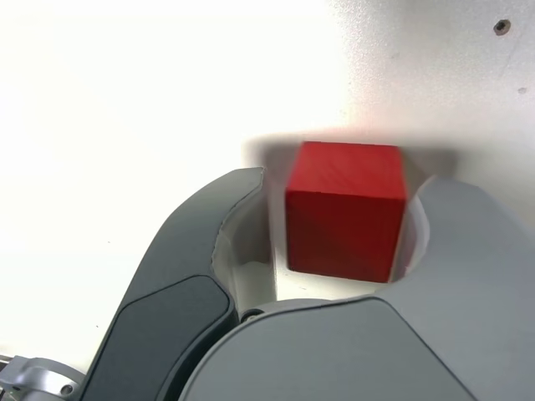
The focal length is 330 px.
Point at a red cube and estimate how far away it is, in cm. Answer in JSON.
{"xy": [346, 218], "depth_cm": 10.9}
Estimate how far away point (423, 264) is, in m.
0.068
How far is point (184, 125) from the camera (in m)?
0.152
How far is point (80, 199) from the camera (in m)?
0.200
